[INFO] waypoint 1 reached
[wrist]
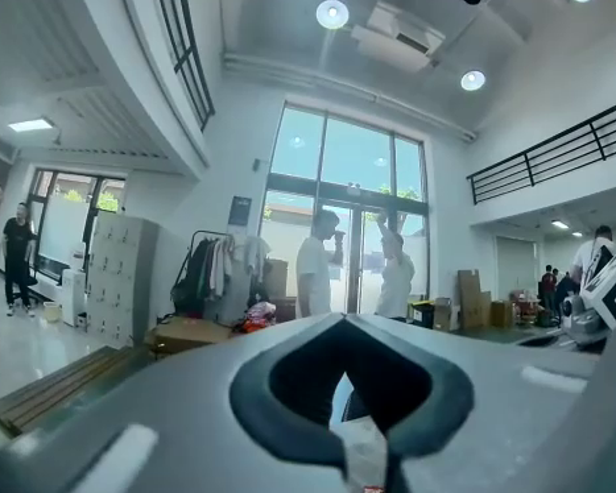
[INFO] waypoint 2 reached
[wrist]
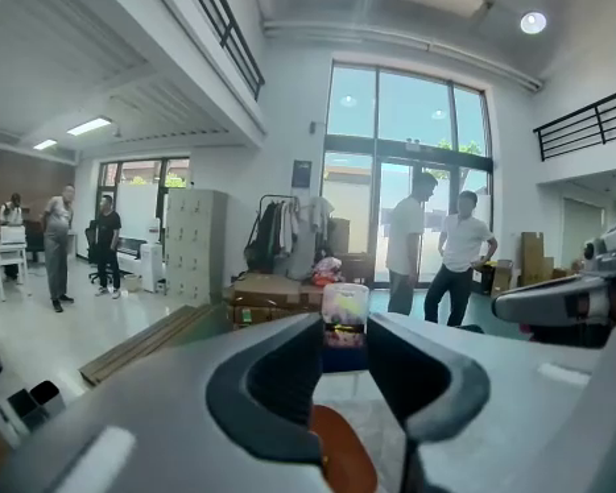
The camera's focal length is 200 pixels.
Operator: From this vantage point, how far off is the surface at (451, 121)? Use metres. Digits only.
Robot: 2.70
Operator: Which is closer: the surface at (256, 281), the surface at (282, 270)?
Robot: surface at (256, 281)
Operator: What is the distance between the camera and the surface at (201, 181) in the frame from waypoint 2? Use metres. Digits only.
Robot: 3.15
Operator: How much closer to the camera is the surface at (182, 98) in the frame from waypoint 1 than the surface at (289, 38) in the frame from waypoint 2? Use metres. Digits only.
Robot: 1.02
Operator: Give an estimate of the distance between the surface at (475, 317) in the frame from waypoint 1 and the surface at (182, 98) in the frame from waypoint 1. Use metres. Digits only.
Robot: 5.82
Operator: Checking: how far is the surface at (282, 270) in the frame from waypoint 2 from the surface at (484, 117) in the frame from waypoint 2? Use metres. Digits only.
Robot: 4.89
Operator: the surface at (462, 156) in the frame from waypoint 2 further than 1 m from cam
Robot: Yes
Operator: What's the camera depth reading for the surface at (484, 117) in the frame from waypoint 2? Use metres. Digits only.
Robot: 2.54
